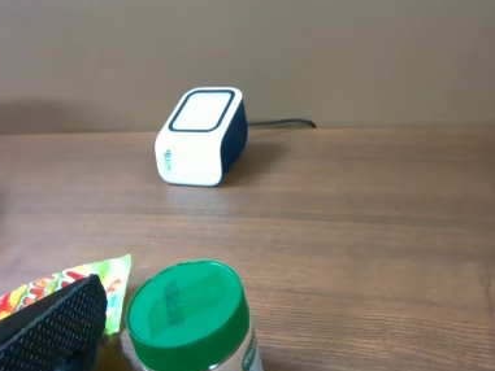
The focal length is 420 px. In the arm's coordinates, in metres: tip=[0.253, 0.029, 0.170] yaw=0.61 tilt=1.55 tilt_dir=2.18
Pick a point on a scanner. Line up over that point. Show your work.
Scanner: pixel (203, 138)
Going straight down, the gripper lands: below the picture
Error right in the picture ≈ -0.140 m
Error up in the picture ≈ 0.387 m
Picture right, in the arm's axes = (cos(yaw), sin(yaw)) = (cos(0.61), sin(0.61)) = (0.820, 0.573)
Picture up, in the arm's axes = (-sin(yaw), cos(yaw)) = (-0.573, 0.820)
Move = error right × picture right + error up × picture up = -0.140 × (0.820, 0.573) + 0.387 × (-0.573, 0.820) = (-0.337, 0.237) m
Target = tip + move = (0.253, 0.029) + (-0.337, 0.237) = (-0.084, 0.266) m
Length of the move = √((-0.337)² + 0.237²) = 0.412 m
Lined up before moving (within 0.02 m)? 0.412 ≥ 0.02, so no
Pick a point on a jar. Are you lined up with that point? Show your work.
Jar: pixel (189, 322)
Going straight down, the gripper lands: below the picture
Error right in the picture ≈ -0.072 m
Error up in the picture ≈ 0.086 m
Picture right, in the arm's axes = (cos(yaw), sin(yaw)) = (cos(0.61), sin(0.61)) = (0.820, 0.573)
Picture up, in the arm's axes = (-sin(yaw), cos(yaw)) = (-0.573, 0.820)
Move = error right × picture right + error up × picture up = -0.072 × (0.820, 0.573) + 0.086 × (-0.573, 0.820) = (-0.108, 0.029) m
Target = tip + move = (0.253, 0.029) + (-0.108, 0.029) = (0.145, 0.058) m
Length of the move = √((-0.108)² + 0.029²) = 0.112 m
Lined up (within 0.02 m)? 0.112 ≥ 0.02, so no
